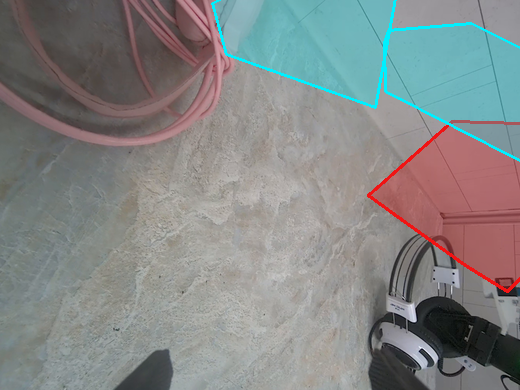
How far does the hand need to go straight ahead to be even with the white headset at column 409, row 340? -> The approach-axis offset between the TCP and the white headset at column 409, row 340 is 23.6 centimeters.
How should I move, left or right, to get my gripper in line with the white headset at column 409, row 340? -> From the hand's current position, the white headset at column 409, row 340 is to the right.
